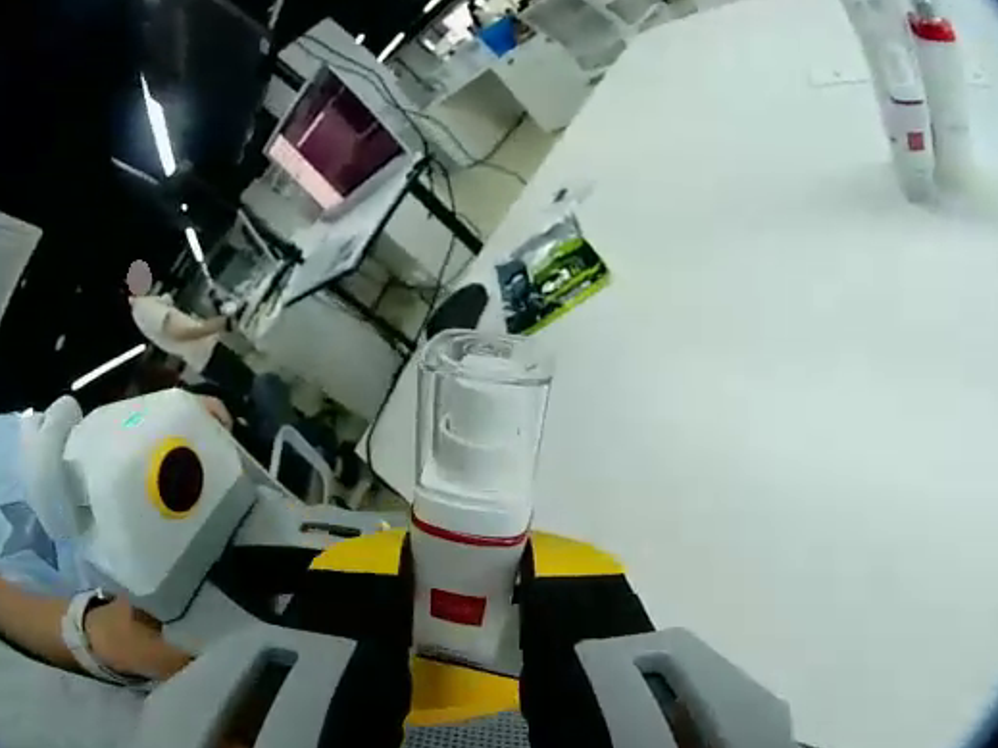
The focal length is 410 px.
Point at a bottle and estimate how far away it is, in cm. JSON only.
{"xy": [485, 383], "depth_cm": 7.9}
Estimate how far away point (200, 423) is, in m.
0.117
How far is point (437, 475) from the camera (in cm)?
8.8
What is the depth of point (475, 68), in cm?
254.9
